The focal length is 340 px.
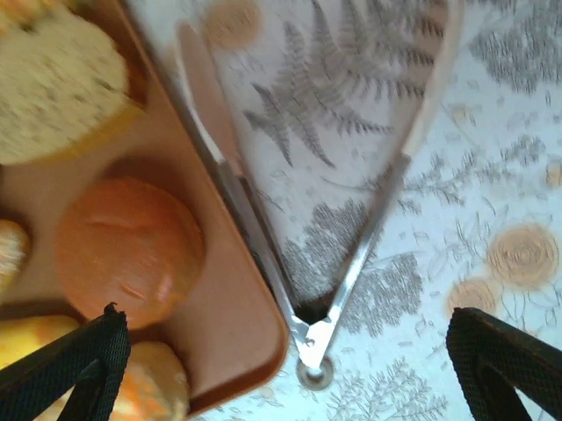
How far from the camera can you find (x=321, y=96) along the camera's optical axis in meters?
0.221

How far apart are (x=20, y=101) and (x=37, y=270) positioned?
122mm

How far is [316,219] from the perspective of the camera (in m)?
0.224

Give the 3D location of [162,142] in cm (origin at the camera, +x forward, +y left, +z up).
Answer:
(23.6, 8.3, 4.9)

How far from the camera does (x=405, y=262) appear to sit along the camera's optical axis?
0.704ft

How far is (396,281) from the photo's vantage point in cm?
21.6

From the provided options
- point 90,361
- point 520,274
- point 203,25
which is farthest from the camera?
point 203,25

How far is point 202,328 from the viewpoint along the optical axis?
9.25 inches

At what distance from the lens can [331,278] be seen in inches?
8.78

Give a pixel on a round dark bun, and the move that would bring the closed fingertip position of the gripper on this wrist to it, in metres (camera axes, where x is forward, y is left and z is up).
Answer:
[127,250], offset (0.095, 0.089, 0.012)

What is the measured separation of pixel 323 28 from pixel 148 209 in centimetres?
15.8

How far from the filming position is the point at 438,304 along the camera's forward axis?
0.695 ft

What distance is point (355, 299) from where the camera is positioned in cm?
22.1

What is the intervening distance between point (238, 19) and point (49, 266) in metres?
0.225

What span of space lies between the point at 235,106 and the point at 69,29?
4.63 inches

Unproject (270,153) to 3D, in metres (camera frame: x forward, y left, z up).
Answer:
(0.228, 0.008, 0.040)

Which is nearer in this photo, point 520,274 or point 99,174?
point 520,274

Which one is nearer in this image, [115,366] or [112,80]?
[115,366]
